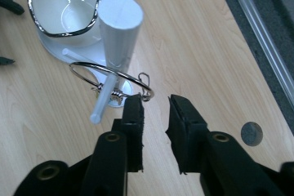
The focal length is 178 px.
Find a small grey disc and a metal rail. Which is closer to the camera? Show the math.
Small grey disc: pixel (251, 133), depth ~ 35.8 cm
Metal rail: pixel (278, 69), depth ~ 104.5 cm
Compare the depths: 35.8 < 104.5
Closer to the camera: small grey disc
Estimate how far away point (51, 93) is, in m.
0.315
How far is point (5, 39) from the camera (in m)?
0.315
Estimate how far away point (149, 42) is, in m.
0.349
